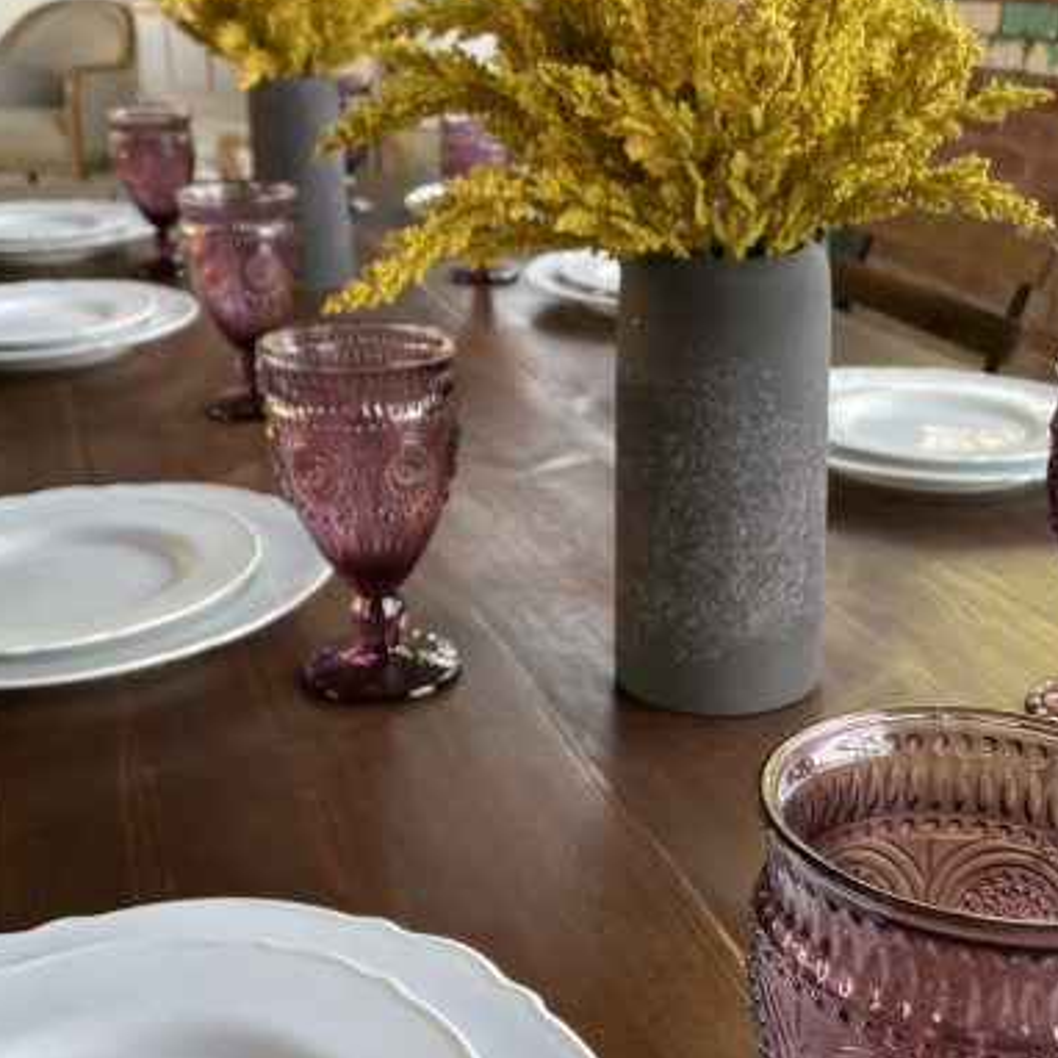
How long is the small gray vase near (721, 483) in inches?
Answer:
Probably 7.3 in.
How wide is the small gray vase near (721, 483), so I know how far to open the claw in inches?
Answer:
Something like 3.3 in.
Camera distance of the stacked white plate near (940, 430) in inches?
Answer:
47.4 in or so.
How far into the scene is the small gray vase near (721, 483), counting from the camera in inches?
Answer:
Maybe 33.7 in.
